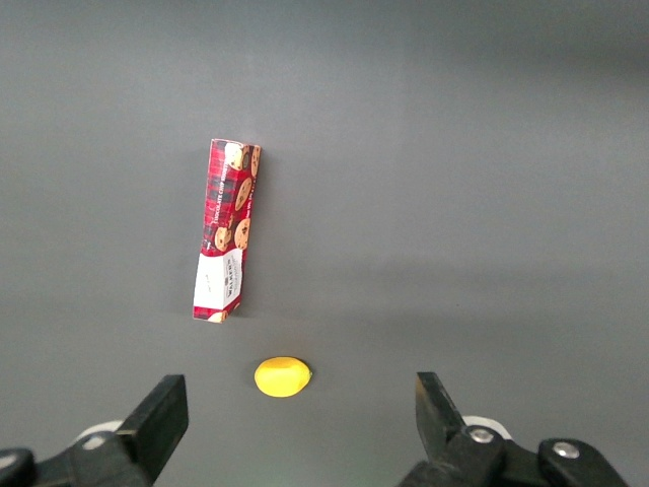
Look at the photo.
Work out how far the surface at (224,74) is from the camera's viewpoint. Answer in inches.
20.3 in
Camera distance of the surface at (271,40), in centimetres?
50.7 cm
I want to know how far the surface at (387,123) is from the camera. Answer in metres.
0.531 m
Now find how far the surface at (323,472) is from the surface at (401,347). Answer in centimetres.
25.7 cm
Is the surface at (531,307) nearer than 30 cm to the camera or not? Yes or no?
no
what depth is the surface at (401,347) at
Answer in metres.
0.603 m
